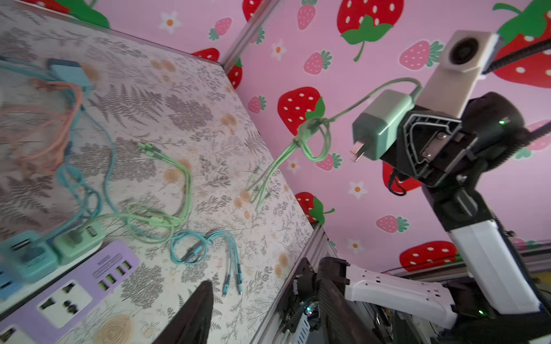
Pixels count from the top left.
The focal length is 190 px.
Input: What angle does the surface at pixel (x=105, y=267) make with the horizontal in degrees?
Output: 1 degree
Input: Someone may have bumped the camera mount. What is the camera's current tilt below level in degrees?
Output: 31 degrees
